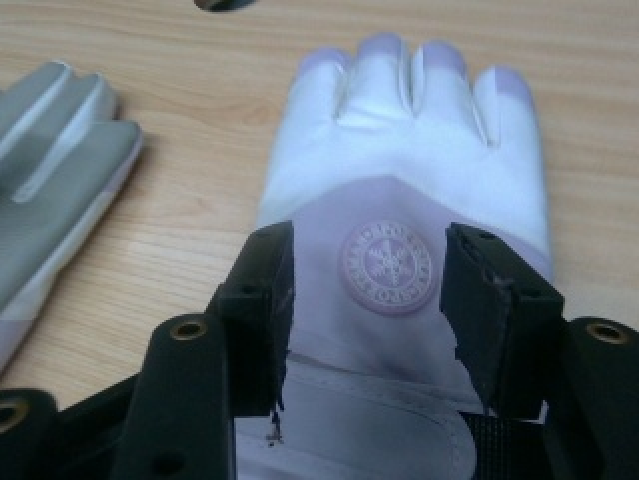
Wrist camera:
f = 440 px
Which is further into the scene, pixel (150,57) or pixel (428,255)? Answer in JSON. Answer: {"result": "pixel (150,57)"}
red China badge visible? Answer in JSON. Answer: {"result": false}
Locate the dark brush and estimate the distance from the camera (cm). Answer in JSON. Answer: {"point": null, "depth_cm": null}
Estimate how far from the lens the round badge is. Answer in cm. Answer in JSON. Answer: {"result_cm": 13.3}
